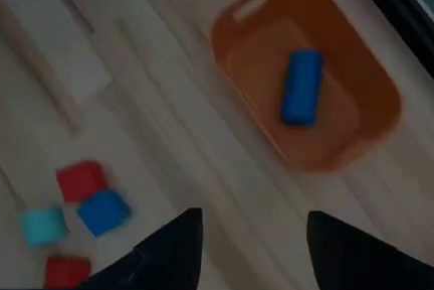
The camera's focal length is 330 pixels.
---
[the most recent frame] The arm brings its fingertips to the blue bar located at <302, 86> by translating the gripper 0.05 m to the right, 0.02 m up and 0.20 m forward.
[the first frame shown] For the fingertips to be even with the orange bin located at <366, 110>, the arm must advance 0.20 m.
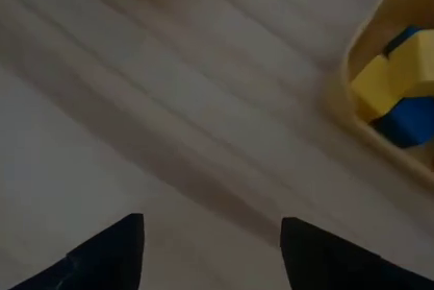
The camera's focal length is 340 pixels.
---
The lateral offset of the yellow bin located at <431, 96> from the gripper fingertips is 0.15 m to the right.
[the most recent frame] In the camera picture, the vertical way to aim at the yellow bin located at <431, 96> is up.
